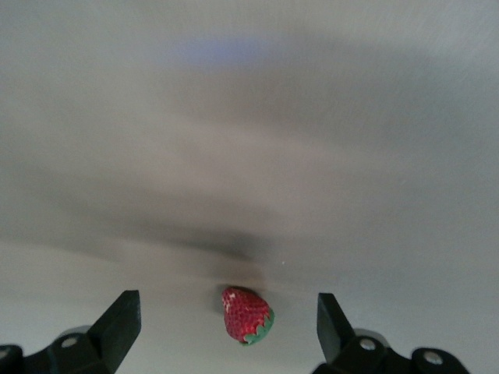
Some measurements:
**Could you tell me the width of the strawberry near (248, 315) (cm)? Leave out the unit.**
3.1

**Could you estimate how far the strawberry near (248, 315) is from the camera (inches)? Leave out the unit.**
7.2

